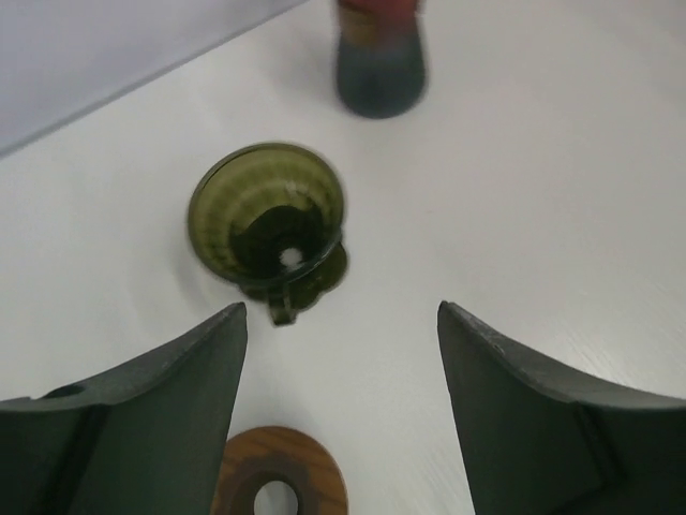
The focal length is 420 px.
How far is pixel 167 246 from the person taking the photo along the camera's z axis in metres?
0.35

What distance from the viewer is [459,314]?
0.13 m

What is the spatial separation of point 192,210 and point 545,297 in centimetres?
25.8

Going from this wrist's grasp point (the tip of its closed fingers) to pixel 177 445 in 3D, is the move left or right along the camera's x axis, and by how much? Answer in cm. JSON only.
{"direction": "left", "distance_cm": 3.5}

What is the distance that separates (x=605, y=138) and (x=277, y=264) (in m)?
0.30

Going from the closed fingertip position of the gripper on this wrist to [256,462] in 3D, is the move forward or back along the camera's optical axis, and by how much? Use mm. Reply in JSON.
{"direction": "forward", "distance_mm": 113}

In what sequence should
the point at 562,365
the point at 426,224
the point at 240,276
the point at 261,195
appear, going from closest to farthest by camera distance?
the point at 562,365, the point at 240,276, the point at 261,195, the point at 426,224

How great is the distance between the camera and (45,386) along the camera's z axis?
1.046ft

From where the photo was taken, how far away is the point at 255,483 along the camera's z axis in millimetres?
269

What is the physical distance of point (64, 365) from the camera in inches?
12.75

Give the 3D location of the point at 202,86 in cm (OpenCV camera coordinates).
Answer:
(-14.6, -17.6, 42.0)

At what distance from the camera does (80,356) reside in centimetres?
32.5

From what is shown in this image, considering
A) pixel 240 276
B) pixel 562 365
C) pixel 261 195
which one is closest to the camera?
pixel 562 365

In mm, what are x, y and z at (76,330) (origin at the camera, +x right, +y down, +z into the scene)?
(-217, 56, 334)

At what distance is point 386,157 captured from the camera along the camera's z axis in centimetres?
36.9

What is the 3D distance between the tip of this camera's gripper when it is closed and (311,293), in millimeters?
173

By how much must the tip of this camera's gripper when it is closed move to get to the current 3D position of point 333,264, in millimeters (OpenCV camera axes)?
(-8, -15, 178)

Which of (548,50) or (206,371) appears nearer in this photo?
(206,371)

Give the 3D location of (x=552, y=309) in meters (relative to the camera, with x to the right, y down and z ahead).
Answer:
(0.151, 0.036, 0.306)

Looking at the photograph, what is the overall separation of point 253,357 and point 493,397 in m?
0.25

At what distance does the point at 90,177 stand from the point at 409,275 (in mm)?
309

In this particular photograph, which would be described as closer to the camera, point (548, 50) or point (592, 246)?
point (592, 246)

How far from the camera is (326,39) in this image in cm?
42.9

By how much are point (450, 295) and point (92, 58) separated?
16.36 inches

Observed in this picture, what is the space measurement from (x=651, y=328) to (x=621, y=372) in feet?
0.13

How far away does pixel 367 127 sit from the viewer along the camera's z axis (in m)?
0.38
